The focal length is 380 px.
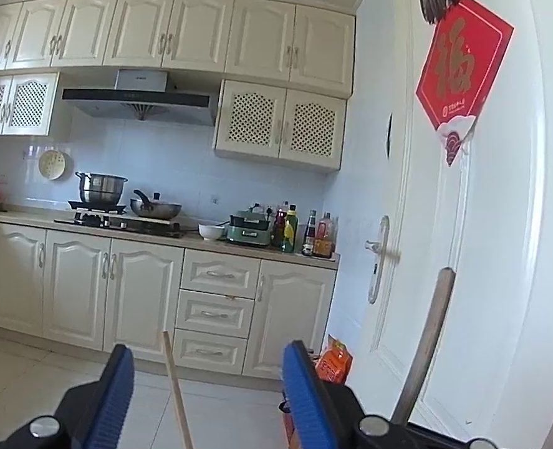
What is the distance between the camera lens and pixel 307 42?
2184 mm

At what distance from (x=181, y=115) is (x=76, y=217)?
0.912 m

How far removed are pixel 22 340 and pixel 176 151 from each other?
5.230 feet

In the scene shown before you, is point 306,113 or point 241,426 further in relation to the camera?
point 306,113

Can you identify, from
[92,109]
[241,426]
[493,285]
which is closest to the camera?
[493,285]

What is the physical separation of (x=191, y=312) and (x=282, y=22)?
71.71 inches

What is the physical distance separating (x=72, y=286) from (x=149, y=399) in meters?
0.794

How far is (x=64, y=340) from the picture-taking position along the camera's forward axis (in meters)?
1.956

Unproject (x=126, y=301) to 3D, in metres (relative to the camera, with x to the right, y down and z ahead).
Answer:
(-0.825, 0.423, 1.979)

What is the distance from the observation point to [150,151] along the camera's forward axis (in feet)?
8.024

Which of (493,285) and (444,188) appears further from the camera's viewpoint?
(444,188)

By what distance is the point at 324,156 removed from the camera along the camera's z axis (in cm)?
231.9

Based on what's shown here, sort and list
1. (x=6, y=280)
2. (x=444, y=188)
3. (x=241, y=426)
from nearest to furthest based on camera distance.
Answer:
(x=444, y=188) → (x=241, y=426) → (x=6, y=280)

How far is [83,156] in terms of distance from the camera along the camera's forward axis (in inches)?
94.89

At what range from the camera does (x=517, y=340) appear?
0.449 metres

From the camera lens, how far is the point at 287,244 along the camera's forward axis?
7.245 feet

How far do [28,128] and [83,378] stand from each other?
1.682m

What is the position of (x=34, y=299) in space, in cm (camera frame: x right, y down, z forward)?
(-142.1, 43.2, 191.9)

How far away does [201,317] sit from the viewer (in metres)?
2.018

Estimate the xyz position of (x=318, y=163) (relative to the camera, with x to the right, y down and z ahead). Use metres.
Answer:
(0.260, -0.369, 2.320)

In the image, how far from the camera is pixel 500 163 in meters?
0.567

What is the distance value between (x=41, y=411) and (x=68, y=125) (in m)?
1.929
